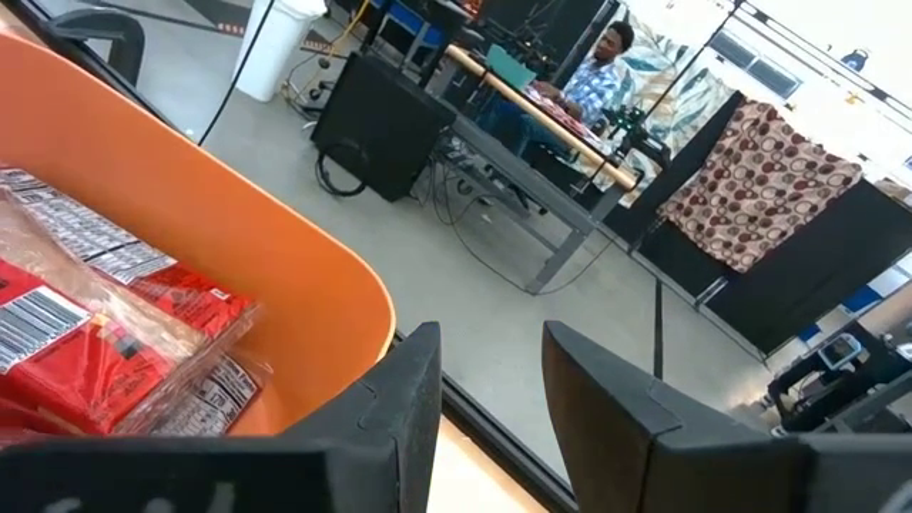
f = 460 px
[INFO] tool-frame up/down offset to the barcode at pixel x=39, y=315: down by 3.0 centimetres
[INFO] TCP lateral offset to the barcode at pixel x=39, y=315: left by 17.7 centimetres
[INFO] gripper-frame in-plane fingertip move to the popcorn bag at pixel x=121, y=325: left by 15.6 centimetres and down by 4.2 centimetres
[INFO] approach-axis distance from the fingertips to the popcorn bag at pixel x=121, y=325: 8.0 centimetres
